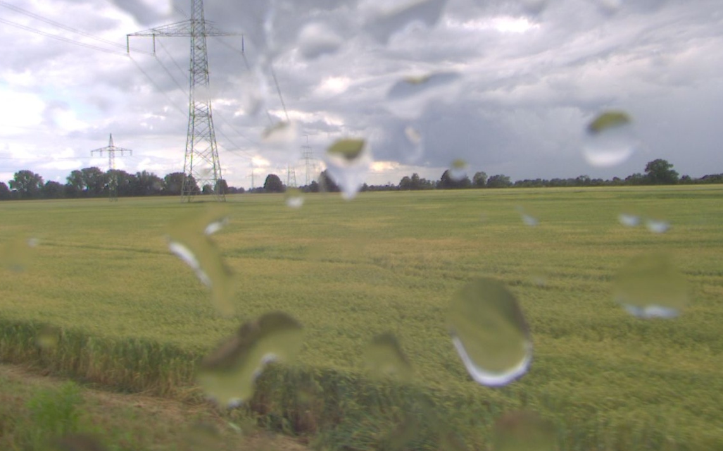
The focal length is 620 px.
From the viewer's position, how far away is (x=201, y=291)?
15046mm

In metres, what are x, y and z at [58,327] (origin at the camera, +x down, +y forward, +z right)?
(1.57, 9.93, -4.85)

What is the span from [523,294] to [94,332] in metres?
9.19

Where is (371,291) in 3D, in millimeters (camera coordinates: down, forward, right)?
(1509, 14777, 225)

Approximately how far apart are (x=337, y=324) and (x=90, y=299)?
6128 millimetres

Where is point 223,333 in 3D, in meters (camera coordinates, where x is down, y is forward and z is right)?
(1.67, 9.96, -2.20)

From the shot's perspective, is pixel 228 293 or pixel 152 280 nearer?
pixel 228 293

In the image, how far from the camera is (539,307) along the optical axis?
12.4m

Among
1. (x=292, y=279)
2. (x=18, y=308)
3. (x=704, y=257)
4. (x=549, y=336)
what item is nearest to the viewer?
(x=549, y=336)

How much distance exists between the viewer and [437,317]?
11.6 meters

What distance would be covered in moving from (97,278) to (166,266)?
2923 millimetres

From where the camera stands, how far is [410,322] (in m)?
11.3

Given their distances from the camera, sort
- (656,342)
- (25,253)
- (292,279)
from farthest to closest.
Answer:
(25,253) > (292,279) > (656,342)

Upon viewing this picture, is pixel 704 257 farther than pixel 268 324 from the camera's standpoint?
Yes

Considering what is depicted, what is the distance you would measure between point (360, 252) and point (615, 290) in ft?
39.2

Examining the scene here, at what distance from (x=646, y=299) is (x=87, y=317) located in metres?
11.0

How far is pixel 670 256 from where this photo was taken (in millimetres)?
21975

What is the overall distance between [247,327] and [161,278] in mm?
8374

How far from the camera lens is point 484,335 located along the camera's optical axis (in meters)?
10.3

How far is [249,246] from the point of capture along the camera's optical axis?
29.7 meters

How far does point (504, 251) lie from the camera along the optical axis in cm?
2387

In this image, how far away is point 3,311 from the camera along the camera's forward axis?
457 inches

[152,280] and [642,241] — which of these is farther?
[642,241]
